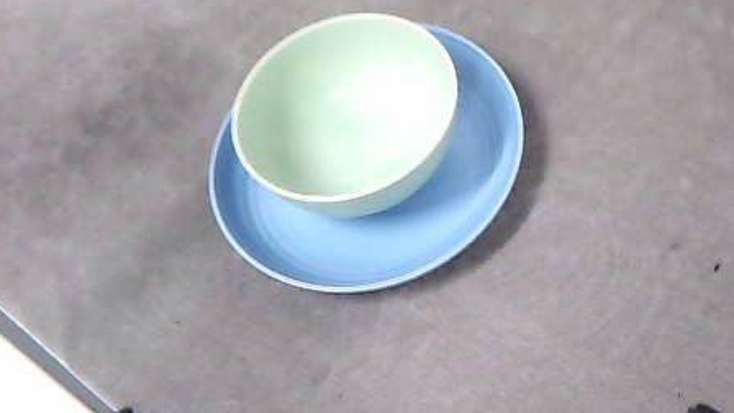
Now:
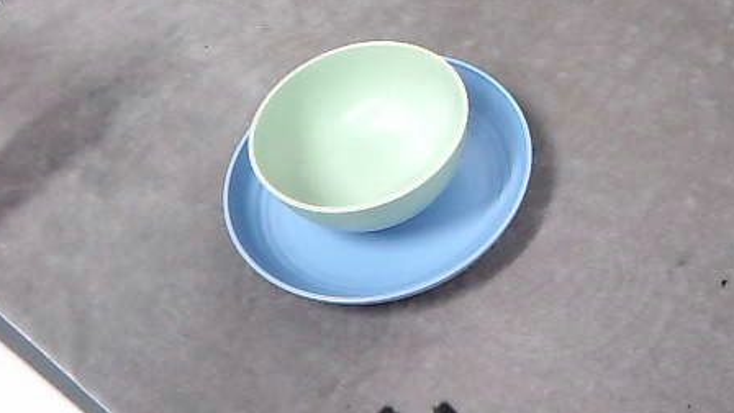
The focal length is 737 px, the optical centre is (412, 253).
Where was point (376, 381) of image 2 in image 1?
[367, 369]
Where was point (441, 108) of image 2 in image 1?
[430, 88]
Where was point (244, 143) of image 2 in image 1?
[229, 122]
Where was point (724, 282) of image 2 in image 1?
[717, 267]
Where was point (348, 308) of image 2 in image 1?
[338, 296]
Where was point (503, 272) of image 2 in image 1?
[495, 257]
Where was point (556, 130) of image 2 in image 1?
[549, 104]
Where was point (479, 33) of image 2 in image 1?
out of view
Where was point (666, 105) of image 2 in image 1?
[662, 77]
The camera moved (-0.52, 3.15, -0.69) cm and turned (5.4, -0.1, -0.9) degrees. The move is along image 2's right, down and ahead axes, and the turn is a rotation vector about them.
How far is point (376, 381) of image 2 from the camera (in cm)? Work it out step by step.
In image 1: (367, 369)
Lens distortion: small
Corrected for the turn = (367, 369) rotated by (-5.4, 0.1, 0.9) degrees = (365, 441)
Disparity in y = 441 - 381 = 60 px
Pixels from centre = 441 - 253 = 188 px
Depth = (focal length * move down - pixels from centre * move ahead) / disparity = (737 * 3.15 - 188 * (-0.69)) / 60 = (2321.55 - (-129.72)) / 60 = 2451.27 / 60 = 40.9 cm
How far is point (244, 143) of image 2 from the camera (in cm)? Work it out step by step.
In image 1: (229, 122)
Lens distortion: small
Corrected for the turn = (229, 122) rotated by (-5.4, 0.1, 0.9) degrees = (234, 190)
Disparity in y = 190 - 143 = 47 px
Pixels from centre = 190 - 253 = -63 px
Depth = (focal length * move down - pixels from centre * move ahead) / disparity = (737 * 3.15 - (-63) * (-0.69)) / 47 = (2321.55 - 43.47) / 47 = 2278.08 / 47 = 48.5 cm
